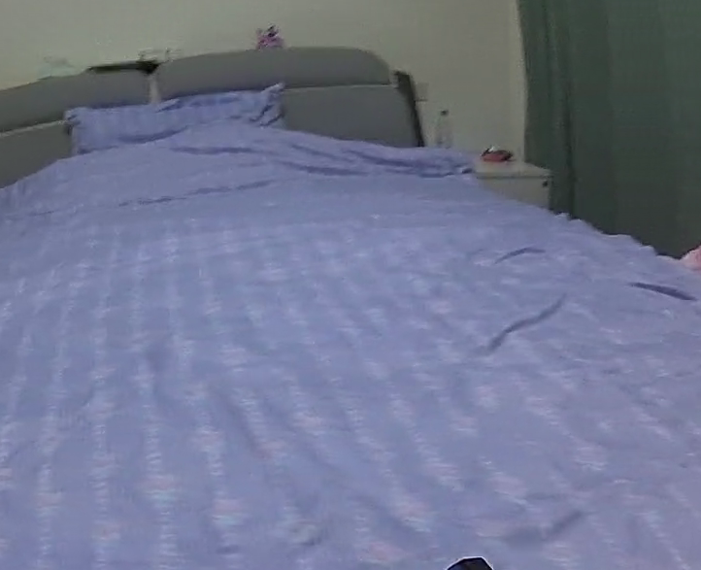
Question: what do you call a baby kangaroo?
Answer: a joey

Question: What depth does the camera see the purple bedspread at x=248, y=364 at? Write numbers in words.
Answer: Sixty-six centimetres.

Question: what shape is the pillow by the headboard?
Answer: it's roughly rectangular.

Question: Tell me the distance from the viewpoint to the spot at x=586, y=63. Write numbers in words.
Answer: Two hundred one centimetres.

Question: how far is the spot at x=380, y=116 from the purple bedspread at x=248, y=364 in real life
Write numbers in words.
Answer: One hundred sixty-five centimetres.

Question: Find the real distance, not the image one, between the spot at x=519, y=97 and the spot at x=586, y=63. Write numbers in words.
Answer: Sixty-two centimetres.

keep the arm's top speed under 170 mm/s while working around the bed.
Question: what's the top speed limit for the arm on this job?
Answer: 170 mm/s

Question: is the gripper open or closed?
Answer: you can't tell, since only a small dark tip shows at the bottom edge.

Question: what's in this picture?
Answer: a bedroom with a large bed covered in a patterned bluish-purple spread, a grey padded headboard, a pale nightstand and a dark green curtain.

